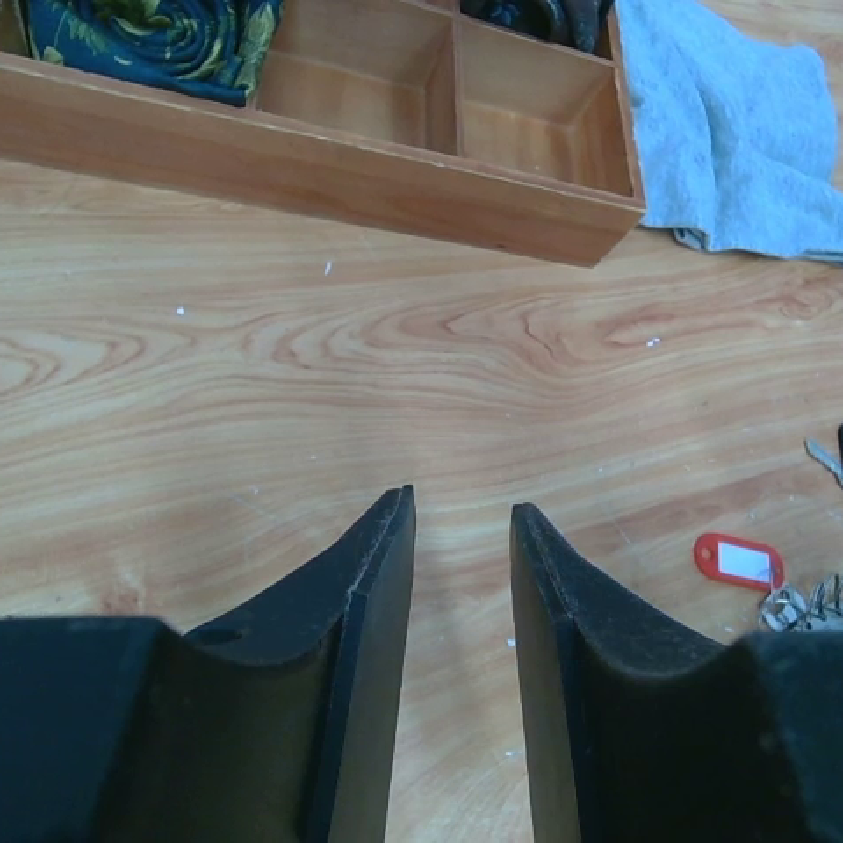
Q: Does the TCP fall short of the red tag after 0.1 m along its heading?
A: No
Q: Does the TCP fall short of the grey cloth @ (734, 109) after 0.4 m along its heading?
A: No
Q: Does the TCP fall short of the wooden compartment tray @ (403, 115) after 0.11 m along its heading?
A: Yes
